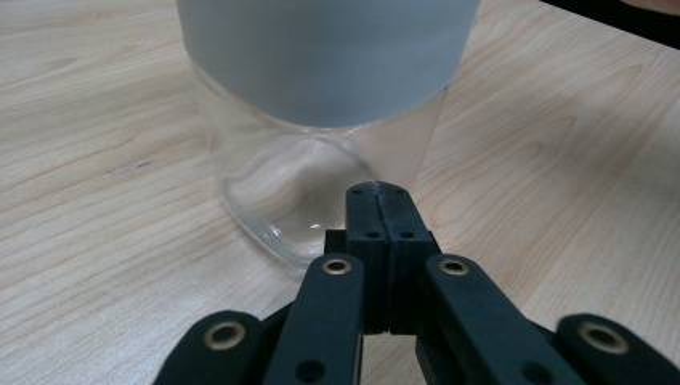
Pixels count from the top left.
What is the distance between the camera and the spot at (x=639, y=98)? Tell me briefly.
From where the picture was taken, the spot at (x=639, y=98) is about 0.383 m away.
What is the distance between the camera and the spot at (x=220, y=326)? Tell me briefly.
From where the picture was taken, the spot at (x=220, y=326) is about 0.059 m away.
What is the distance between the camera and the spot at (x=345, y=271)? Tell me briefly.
From where the picture was taken, the spot at (x=345, y=271) is about 0.073 m away.
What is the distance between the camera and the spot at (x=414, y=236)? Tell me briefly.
From where the picture was taken, the spot at (x=414, y=236) is about 0.085 m away.
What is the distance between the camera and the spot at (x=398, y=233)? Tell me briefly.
From where the picture was taken, the spot at (x=398, y=233) is about 0.086 m away.
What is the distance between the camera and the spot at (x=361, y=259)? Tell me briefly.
From where the picture was taken, the spot at (x=361, y=259) is about 0.084 m away.
